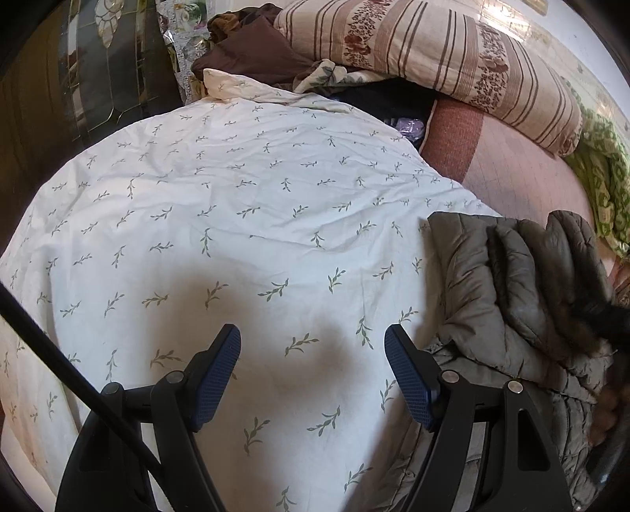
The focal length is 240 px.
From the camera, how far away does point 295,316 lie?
0.178m

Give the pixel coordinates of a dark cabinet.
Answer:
(99, 71)

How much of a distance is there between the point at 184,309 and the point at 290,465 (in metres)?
0.134

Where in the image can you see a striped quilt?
(433, 51)

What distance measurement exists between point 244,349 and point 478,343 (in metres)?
0.179

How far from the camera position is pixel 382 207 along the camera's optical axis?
28.7 centimetres

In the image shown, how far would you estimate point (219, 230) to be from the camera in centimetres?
21.7

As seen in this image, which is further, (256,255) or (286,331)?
(256,255)

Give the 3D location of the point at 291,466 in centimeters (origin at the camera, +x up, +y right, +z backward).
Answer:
(-12.5, -1.4, -11.1)

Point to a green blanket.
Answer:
(603, 185)

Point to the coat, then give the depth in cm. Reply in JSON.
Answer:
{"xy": [512, 295], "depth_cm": 16.0}

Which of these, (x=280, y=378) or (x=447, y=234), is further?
(x=447, y=234)

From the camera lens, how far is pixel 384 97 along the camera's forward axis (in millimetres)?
447

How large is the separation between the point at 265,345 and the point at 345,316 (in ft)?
0.216

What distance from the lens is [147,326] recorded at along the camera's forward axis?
0.146 m

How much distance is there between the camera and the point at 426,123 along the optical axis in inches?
17.85

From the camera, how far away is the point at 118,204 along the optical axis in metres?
0.212

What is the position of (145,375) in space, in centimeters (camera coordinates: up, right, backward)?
(-7.7, -11.5, -12.4)

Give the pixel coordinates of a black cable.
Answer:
(71, 370)

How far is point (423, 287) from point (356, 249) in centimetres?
7.9

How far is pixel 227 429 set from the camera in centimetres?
11.7

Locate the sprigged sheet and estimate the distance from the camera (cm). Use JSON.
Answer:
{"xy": [236, 197], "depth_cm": 25.2}

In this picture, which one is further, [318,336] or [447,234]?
[447,234]
